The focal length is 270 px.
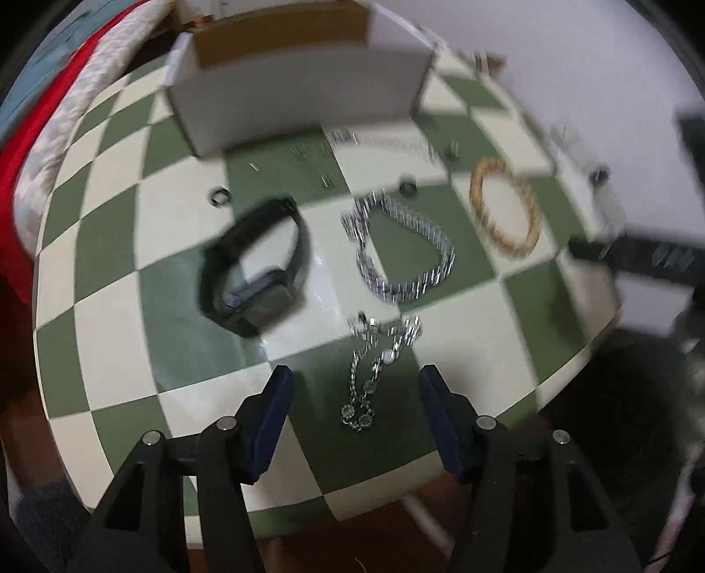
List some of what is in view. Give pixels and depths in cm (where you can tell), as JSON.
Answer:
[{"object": "green-and-cream checkered table", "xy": [463, 361], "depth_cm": 14.4}, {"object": "thin silver link chain", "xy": [375, 366]}]

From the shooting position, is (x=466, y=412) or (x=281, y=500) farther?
(x=281, y=500)

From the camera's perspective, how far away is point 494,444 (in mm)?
64

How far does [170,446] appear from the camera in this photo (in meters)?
0.064

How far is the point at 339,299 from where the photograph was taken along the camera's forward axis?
0.144m

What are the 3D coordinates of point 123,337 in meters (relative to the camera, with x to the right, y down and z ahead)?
(-0.145, 0.024, 0.122)

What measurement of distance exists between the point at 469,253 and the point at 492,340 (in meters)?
0.057

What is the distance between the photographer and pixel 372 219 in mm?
157

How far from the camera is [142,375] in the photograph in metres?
0.119

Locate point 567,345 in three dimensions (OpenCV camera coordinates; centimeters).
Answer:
(16.1, 3.6, 15.6)

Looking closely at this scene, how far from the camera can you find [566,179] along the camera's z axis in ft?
0.660

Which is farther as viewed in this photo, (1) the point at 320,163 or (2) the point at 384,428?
(1) the point at 320,163

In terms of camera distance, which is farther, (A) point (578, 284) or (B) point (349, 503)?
(A) point (578, 284)

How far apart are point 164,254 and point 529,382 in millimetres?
249

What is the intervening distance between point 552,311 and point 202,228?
246 millimetres

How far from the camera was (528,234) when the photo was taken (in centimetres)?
17.2

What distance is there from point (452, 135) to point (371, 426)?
8.79 inches

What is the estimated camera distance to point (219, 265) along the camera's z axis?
130 mm
